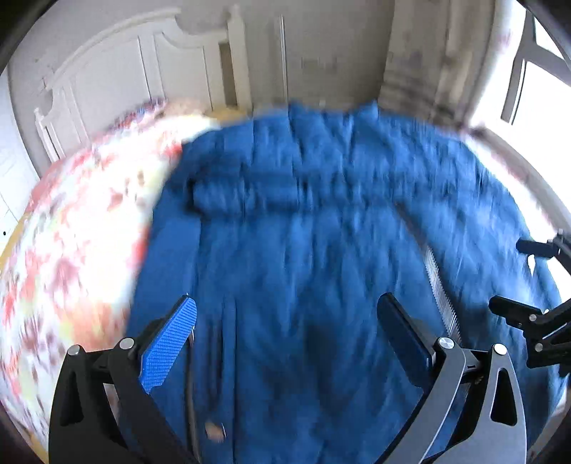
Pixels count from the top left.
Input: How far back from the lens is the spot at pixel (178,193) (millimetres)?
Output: 216 millimetres
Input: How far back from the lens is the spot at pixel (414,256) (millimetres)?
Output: 163 millimetres
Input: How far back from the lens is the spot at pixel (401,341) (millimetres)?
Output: 78 millimetres
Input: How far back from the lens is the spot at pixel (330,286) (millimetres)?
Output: 149 millimetres
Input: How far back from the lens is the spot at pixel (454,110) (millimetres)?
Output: 446 millimetres
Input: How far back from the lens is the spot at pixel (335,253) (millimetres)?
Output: 168 millimetres
